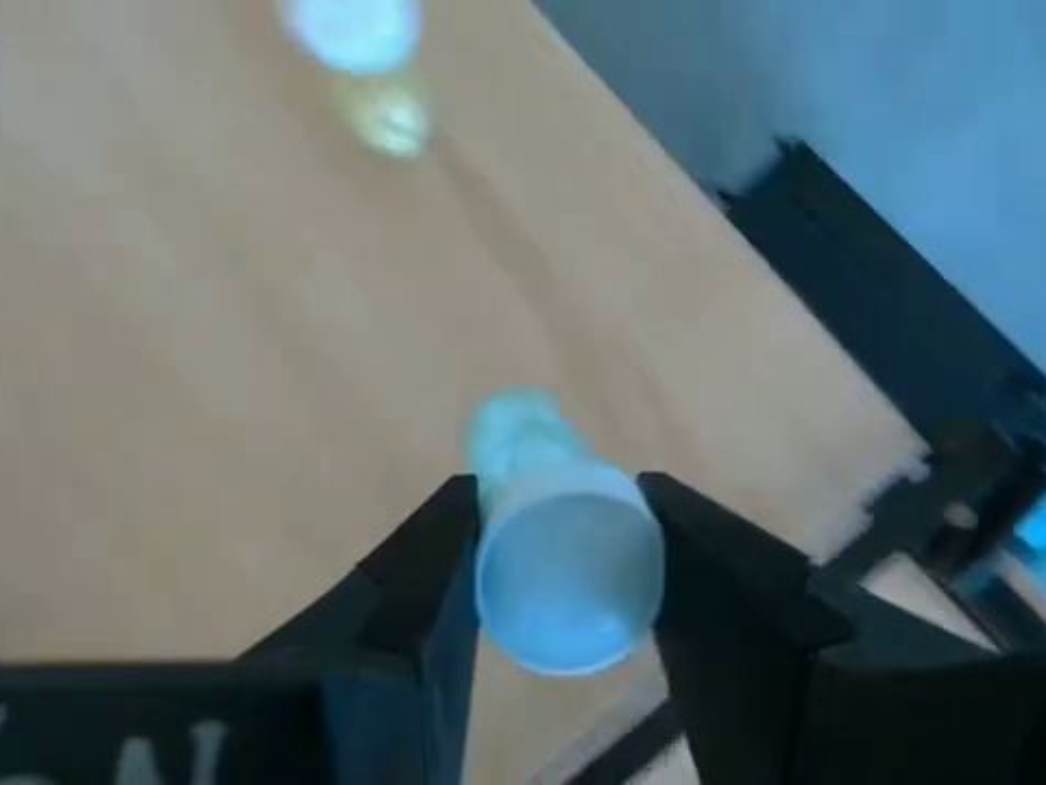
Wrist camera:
> Compute the position of the pale green bottle relative to the camera in cm. Axis convention: x right, y down, z forward.
(0.6, 1.1, 9.0)
